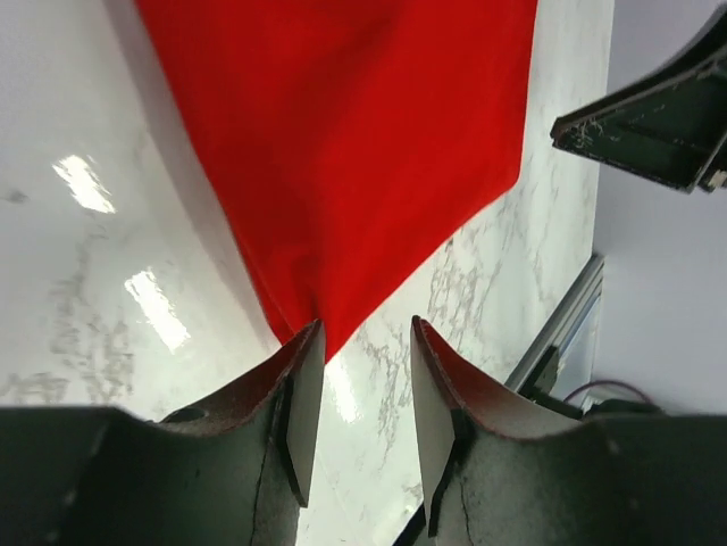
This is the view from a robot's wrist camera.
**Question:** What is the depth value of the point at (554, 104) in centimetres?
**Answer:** 41.7

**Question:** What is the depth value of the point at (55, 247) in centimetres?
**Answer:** 14.1

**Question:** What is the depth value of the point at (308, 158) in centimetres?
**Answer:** 17.7

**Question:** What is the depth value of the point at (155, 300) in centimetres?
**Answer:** 17.0

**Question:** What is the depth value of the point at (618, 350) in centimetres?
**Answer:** 78.4

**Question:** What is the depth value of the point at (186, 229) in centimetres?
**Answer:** 17.3

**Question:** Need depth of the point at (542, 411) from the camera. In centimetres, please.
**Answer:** 8.0

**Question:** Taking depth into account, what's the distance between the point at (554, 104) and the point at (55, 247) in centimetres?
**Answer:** 41.8

